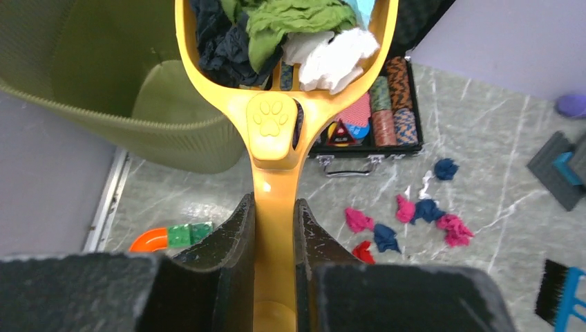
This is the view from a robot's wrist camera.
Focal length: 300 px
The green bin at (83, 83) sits 37.6 cm from the camera.
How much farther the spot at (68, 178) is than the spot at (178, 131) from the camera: 17.6 cm.
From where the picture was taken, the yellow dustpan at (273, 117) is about 11.6 cm away.
